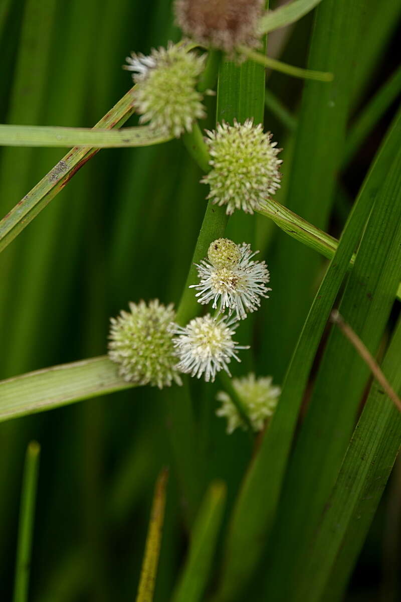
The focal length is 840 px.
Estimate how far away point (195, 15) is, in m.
0.137
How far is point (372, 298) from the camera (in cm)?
18.9
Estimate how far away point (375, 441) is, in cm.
18.7
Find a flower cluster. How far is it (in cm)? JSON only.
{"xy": [232, 189], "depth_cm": 15.7}
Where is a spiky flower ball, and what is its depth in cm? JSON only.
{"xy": [241, 166], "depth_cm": 15.7}
